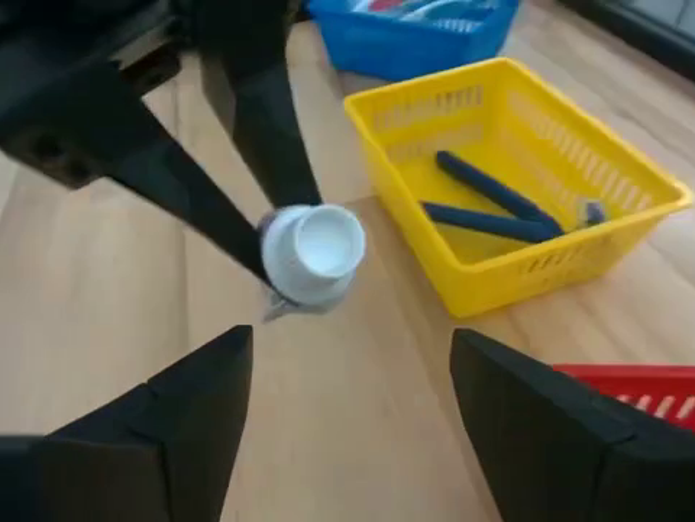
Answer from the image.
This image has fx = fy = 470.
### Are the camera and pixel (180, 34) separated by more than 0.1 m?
Yes

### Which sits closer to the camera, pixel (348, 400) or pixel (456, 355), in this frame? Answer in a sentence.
Pixel (456, 355) is nearer.

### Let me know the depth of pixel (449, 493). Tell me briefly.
Estimated at 0.188 m.

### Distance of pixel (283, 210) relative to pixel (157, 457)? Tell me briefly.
Straight line: 0.065 m.

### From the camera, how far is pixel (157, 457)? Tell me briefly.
0.055 m from the camera.

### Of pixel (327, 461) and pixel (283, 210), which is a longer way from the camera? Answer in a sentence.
That would be pixel (327, 461).

